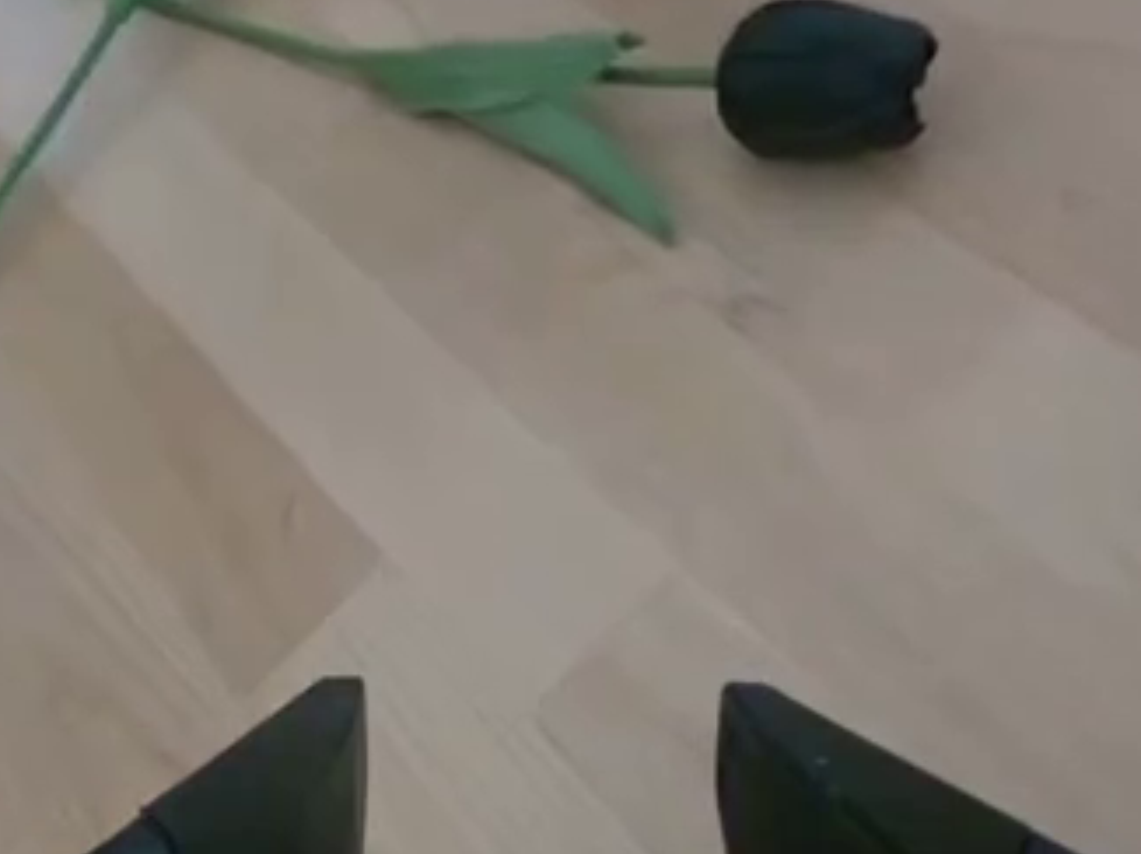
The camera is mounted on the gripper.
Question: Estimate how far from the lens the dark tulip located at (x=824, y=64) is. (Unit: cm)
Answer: About 24.2 cm.

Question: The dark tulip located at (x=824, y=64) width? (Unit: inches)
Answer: About 1.7 in.

